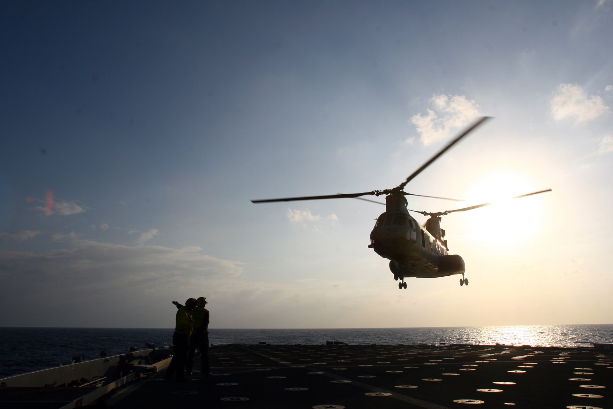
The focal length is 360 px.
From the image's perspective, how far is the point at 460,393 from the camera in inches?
329

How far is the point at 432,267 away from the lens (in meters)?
23.4

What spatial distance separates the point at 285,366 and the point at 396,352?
38.9 feet

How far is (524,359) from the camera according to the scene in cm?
1784

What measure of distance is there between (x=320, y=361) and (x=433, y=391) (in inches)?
364

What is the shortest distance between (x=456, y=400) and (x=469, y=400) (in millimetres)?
292

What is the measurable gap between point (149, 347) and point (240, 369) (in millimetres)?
12195

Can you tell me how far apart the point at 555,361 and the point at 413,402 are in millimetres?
13689

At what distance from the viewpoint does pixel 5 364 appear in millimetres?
58125

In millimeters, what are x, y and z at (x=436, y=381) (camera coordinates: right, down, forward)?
(3610, 4909, 10102)

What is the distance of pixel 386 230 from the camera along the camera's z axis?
1798 cm

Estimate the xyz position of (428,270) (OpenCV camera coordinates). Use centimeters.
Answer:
(785, 427, 2353)

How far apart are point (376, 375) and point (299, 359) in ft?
26.1

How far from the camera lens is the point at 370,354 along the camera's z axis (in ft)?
72.9

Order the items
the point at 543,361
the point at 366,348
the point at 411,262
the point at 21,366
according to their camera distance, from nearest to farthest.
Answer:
1. the point at 543,361
2. the point at 411,262
3. the point at 366,348
4. the point at 21,366

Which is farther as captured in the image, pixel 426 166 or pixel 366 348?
pixel 366 348

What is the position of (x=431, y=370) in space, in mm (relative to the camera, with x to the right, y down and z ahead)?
(4452, 5908, 13000)

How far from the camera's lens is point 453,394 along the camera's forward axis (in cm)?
820

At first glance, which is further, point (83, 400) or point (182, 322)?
point (182, 322)

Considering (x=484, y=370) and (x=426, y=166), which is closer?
(x=484, y=370)

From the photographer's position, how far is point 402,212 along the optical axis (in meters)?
18.8

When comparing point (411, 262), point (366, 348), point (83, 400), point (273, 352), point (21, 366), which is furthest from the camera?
point (21, 366)

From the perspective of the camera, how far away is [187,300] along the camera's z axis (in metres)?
11.9
